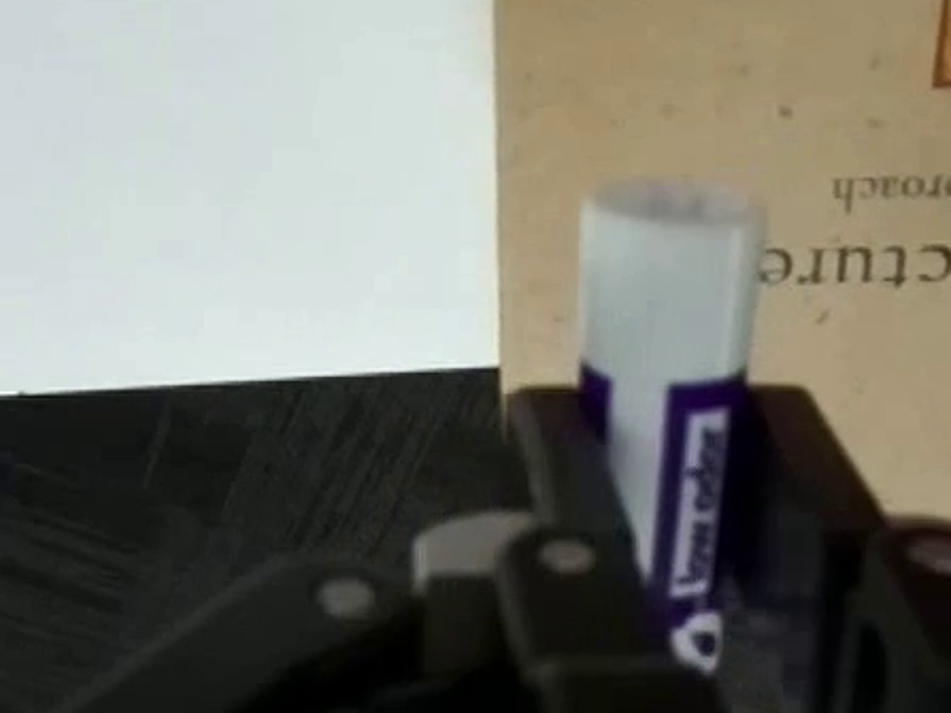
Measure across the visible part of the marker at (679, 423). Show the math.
True size ~ 1.5 cm
Opposite edges: (586, 414), (734, 429)
Size in the image = sqrt((734 - 586)**2 + (429 - 414)**2) = 149 px
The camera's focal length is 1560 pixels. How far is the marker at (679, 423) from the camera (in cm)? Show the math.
Distance from the camera = focal length * true size / size in the image = 1560 * 1.5 / 149 = 15.7 cm
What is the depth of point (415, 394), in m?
1.146
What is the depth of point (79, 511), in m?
1.217
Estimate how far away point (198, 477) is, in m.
1.194
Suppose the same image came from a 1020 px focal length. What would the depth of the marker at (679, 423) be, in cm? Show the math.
Distance from the camera = focal length * true size / size in the image = 1020 * 1.5 / 149 = 10.3 cm
